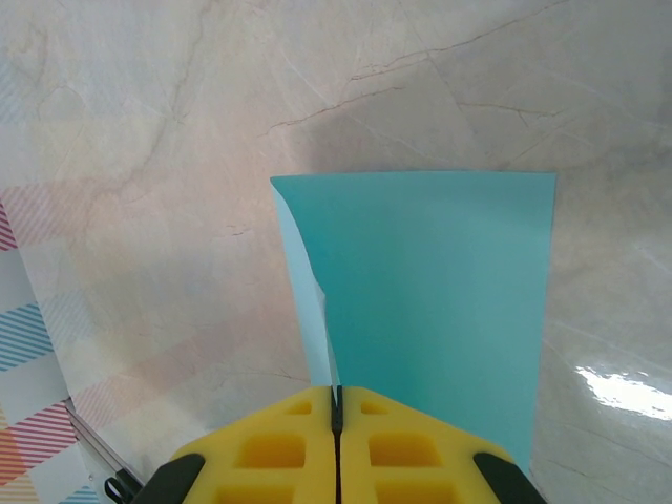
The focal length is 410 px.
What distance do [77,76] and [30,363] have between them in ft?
1.799

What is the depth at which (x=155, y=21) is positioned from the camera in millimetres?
201

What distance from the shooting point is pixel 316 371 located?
0.193 metres

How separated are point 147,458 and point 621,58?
518 millimetres

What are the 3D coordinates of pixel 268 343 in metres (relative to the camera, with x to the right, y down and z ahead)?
(-0.034, 0.049, 0.223)

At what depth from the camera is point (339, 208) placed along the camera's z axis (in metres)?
0.157

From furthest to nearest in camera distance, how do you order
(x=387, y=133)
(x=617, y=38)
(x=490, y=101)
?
(x=387, y=133) > (x=490, y=101) > (x=617, y=38)

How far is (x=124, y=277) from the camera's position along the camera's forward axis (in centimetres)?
33.1

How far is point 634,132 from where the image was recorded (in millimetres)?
95

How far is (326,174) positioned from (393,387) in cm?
9.1

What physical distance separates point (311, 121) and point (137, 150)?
14.8cm

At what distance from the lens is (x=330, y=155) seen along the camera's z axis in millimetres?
155

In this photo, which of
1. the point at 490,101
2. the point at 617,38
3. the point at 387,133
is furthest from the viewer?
the point at 387,133

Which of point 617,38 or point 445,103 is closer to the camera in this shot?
point 617,38

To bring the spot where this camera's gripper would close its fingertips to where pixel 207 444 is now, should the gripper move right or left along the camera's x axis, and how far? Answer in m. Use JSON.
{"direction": "left", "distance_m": 0.021}

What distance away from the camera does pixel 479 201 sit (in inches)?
4.82

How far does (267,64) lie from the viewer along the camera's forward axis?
0.532ft

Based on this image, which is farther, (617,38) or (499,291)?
(499,291)

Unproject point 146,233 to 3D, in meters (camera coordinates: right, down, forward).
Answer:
(-0.125, -0.013, 0.279)

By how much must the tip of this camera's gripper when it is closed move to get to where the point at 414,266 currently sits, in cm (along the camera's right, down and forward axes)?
(2.8, -3.1, 5.1)

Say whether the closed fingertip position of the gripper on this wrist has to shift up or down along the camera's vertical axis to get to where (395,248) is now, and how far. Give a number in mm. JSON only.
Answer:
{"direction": "up", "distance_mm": 37}

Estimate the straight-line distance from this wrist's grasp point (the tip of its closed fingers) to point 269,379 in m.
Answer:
0.149

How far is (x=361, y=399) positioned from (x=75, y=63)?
0.996ft

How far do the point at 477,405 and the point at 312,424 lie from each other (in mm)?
95

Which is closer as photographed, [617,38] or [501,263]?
[617,38]

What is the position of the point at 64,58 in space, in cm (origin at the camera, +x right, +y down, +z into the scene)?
(-18.4, -13.5, 28.2)

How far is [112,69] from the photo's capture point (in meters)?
0.243
